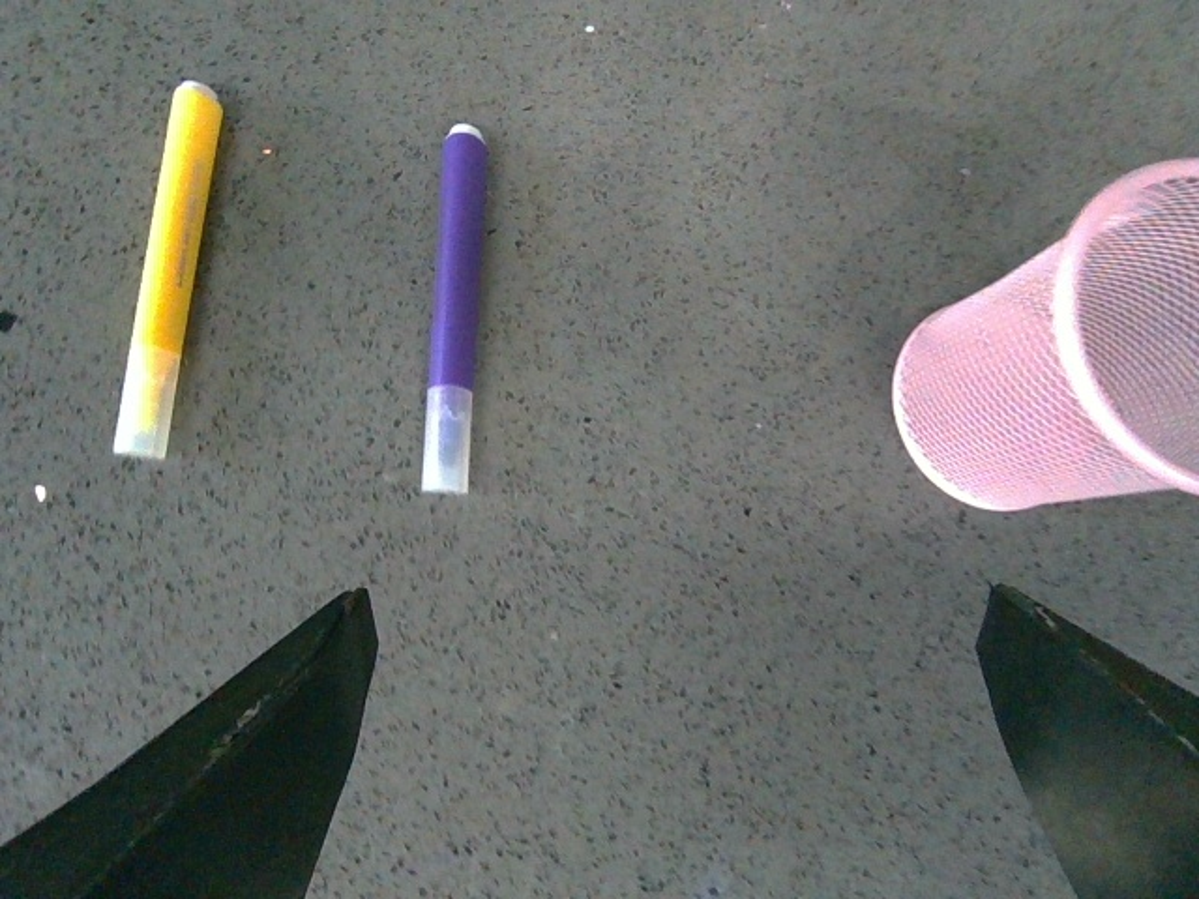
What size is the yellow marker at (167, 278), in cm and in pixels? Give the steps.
Real span ≈ 12.9 cm
Opposite edges: (138, 455), (200, 84)
Span in the image = sqrt((200 - 138)^2 + (455 - 84)^2) = 376 px
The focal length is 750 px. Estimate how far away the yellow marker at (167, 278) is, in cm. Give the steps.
Distance = focal length * real span / span in the image = 750 * 12.9 / 376 = 25.7 cm
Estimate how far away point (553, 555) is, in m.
0.25
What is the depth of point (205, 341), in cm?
25.2
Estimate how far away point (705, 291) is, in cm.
27.4
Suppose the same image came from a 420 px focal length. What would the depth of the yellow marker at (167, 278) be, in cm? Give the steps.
Distance = focal length * real span / span in the image = 420 * 12.9 / 376 = 14.4 cm
